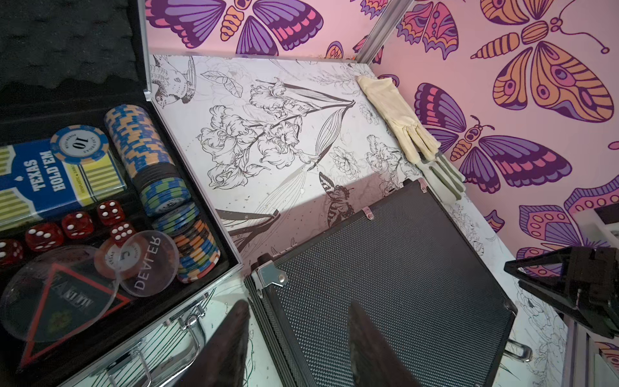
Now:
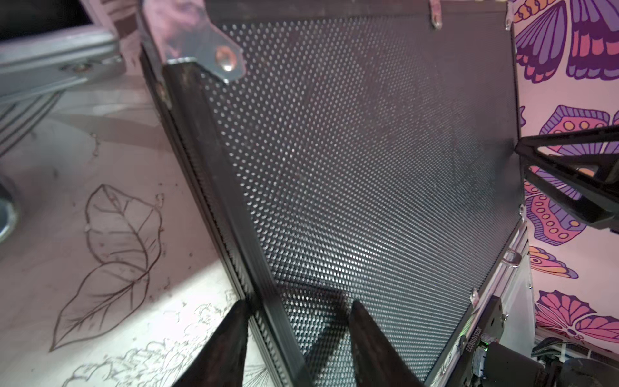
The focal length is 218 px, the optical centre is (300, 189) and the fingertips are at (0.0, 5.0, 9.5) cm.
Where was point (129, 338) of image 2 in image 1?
out of view
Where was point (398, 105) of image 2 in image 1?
[367, 266]
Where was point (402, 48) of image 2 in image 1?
[356, 238]
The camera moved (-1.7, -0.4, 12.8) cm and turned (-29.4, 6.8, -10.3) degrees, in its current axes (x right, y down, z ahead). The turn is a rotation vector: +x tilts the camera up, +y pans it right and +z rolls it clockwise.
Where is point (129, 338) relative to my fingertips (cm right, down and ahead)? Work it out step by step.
Same point in image 1: out of view, so can't triangulate
Estimated depth: about 10.2 cm
Right of the camera: about -8.0 cm
Down from the camera: about 6.6 cm
From the fingertips = (right, down, depth) - fingertips = (-8.0, 6.6, 10.2) - (0.0, 5.0, 9.5) = (-8.0, 1.6, 0.7) cm
Would closing now pinch that exact spot? no
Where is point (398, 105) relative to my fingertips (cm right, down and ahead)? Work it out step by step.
Same point in image 1: (367, 266)
Lens distortion: small
With the camera's turn undone = (367, 266) rotated by (29.4, -6.8, 10.3) degrees = (333, 158)
Disparity in x = 333 - 398 = -65 px
Pixels from centre = 333 - 300 = 33 px
Depth = (focal length * move right - pixels from centre * move ahead) / disparity = (218 * (-1.7) - 33 * 12.8) / (-65) = (-370.6 - 422.4) / (-65) = -793 / (-65) = 12.2 cm
Right of the camera: about 5.6 cm
Down from the camera: about -4.4 cm
From the fingertips = (right, down, depth) - fingertips = (5.6, -4.4, 12.2) - (0.0, 5.0, 9.5) = (5.6, -9.4, 2.7) cm
Would closing now pinch that exact spot? no
